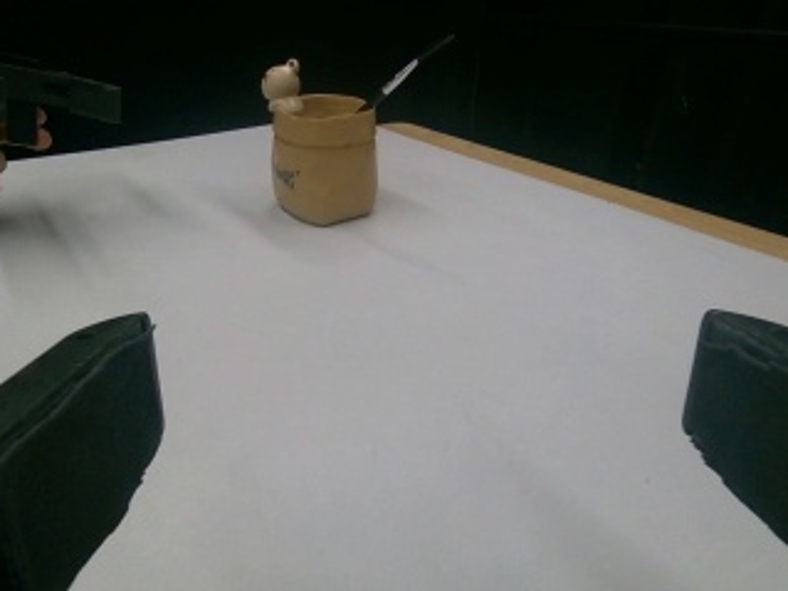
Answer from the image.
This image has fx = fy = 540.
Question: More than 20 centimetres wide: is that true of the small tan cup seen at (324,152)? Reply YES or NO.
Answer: NO

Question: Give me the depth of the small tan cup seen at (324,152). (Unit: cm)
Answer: about 36.2 centimetres

